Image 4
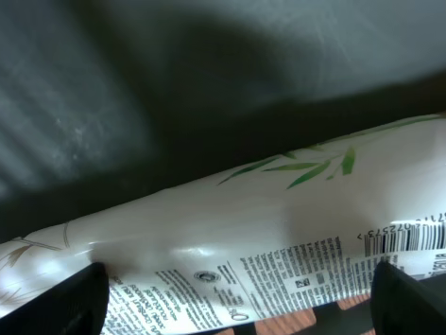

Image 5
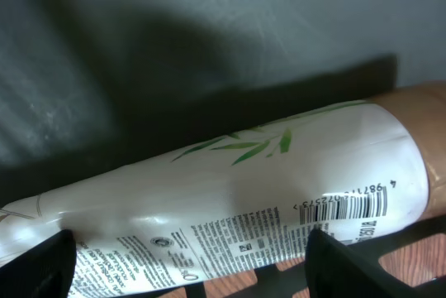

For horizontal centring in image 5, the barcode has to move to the left.
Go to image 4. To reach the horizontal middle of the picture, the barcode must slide left.
